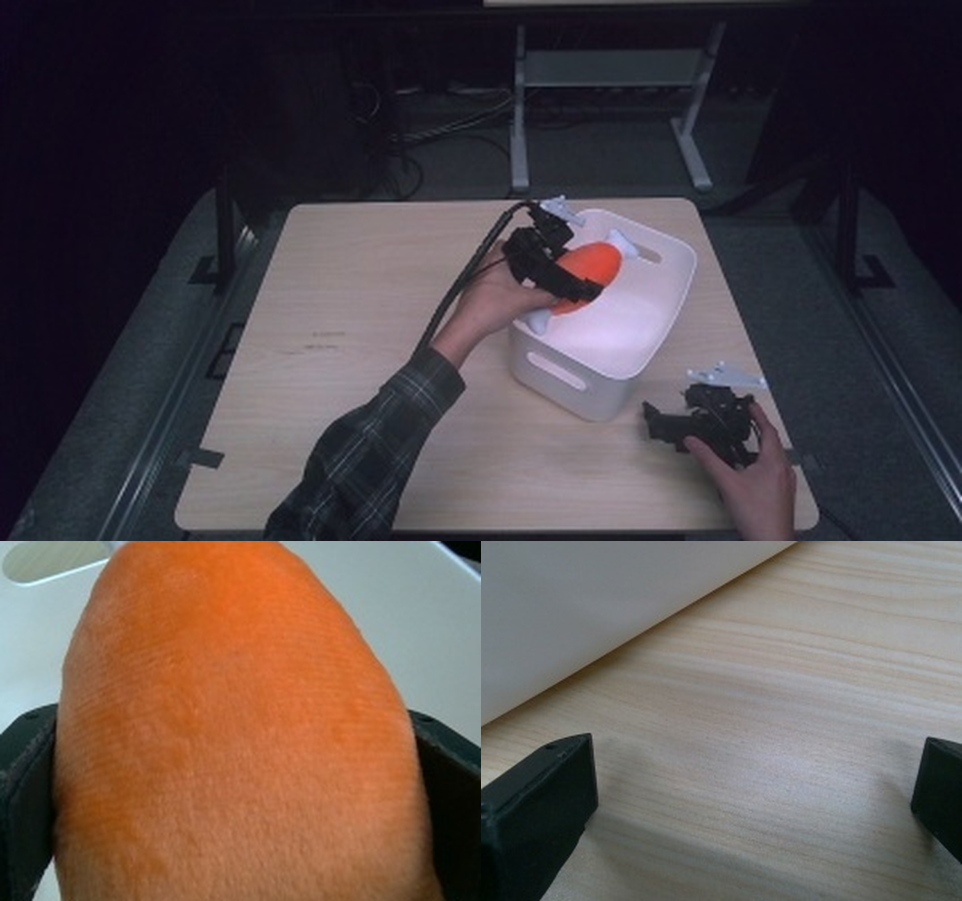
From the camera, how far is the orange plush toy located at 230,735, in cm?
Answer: 6.0
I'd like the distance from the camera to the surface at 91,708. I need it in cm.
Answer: 6.6
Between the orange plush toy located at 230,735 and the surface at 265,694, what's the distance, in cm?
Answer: 0.8
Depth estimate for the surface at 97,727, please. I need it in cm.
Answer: 6.4
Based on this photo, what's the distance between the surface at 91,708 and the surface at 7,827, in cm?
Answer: 2.1
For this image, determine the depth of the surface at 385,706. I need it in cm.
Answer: 7.2
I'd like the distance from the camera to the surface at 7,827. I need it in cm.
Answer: 6.0
